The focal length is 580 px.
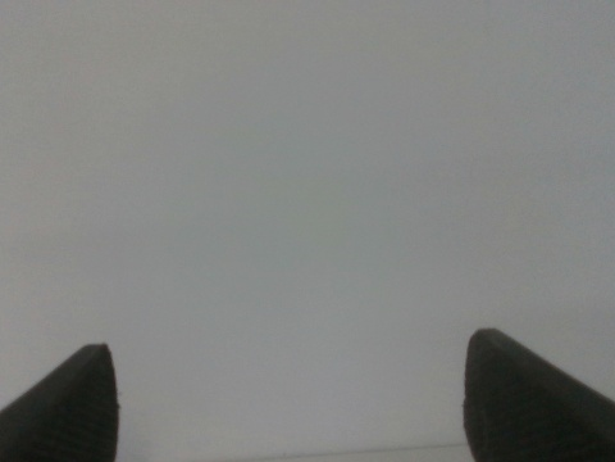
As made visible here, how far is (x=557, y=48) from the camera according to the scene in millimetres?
522

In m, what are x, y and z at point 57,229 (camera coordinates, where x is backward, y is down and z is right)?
(-0.567, -0.002, -0.248)

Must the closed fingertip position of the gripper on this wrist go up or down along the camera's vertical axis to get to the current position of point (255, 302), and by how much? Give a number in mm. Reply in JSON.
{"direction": "down", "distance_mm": 45}

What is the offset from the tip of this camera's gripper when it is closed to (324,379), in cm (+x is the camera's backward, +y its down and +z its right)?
(-52.1, 13.4, 2.0)

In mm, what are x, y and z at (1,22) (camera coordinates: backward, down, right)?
(-495, -181, -265)

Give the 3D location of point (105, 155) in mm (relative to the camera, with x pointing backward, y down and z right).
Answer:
(-542, -71, -191)

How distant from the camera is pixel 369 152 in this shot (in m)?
0.549

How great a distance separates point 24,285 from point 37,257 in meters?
0.037

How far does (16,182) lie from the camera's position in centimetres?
54.8

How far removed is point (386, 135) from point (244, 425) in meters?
0.362

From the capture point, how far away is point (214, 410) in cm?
65.1

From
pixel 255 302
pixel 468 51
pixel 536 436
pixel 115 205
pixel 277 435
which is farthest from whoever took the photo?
pixel 277 435

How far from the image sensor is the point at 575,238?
0.587m

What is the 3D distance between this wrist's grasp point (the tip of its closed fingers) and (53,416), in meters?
0.049

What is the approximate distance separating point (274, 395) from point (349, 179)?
0.262 meters

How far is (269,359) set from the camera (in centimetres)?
62.9

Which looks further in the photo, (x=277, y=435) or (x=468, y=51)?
(x=277, y=435)

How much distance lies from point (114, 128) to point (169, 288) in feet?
0.557

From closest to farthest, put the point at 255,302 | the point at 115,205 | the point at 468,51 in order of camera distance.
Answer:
the point at 468,51, the point at 115,205, the point at 255,302

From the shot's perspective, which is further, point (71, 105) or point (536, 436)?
point (71, 105)

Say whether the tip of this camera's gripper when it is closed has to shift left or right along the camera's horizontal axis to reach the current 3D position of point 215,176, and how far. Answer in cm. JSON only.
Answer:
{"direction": "left", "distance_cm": 8.7}

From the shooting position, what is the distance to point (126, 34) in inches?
19.79

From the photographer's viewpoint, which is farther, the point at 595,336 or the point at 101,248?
the point at 595,336

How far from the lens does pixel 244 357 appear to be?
24.71 inches

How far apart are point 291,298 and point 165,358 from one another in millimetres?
155

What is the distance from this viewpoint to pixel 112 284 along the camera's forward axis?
591 millimetres

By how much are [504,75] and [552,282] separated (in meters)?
0.220
